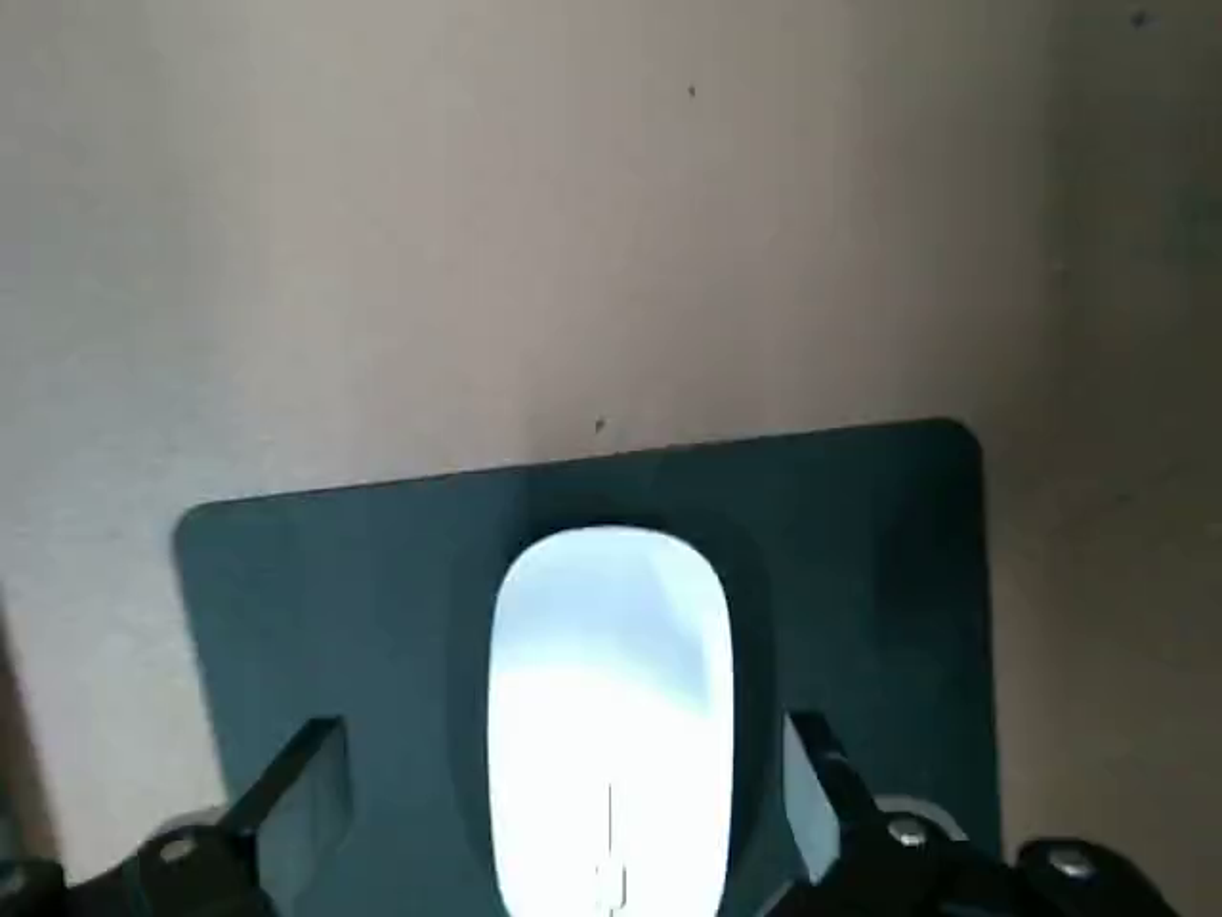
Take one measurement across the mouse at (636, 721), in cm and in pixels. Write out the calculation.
Actual size ≈ 5.8 cm
Endpoints: (487, 721), (732, 721)
Apparent size = 732 − 487 = 245 px
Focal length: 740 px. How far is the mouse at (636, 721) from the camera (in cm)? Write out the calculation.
Distance from the camera = focal length × actual size ÷ apparent size = 740 × 5.8 ÷ 245 = 17.5 cm
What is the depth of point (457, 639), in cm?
19.3
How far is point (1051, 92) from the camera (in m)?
0.172
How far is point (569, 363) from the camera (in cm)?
18.3
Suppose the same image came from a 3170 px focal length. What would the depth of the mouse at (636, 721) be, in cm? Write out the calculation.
Distance from the camera = focal length × actual size ÷ apparent size = 3170 × 5.8 ÷ 245 = 75.0 cm
